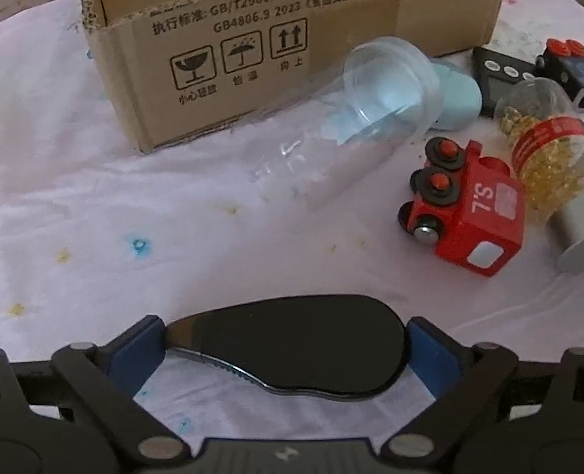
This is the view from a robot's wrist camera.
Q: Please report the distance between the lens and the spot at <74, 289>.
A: I'd say 16.5 cm.
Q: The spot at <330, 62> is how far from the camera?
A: Roughly 21.1 cm from the viewpoint.
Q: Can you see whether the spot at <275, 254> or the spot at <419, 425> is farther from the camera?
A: That would be the spot at <275, 254>.
